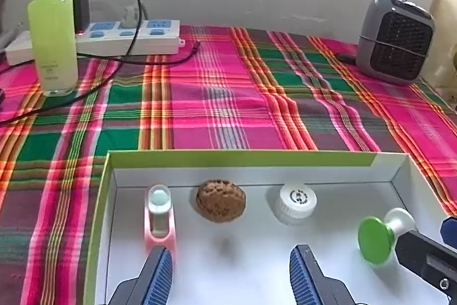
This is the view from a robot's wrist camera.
- Tap the walnut near 220,200 on its left side, camera view. Does the walnut near 220,200 end up closer or farther, relative to the white cap near 296,204? Answer in JSON.
- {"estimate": "closer"}
- If you scanned the image starting at its right edge, which would you reach last, the white cap near 296,204 or the walnut near 220,200? Answer in JSON.
- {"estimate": "the walnut"}
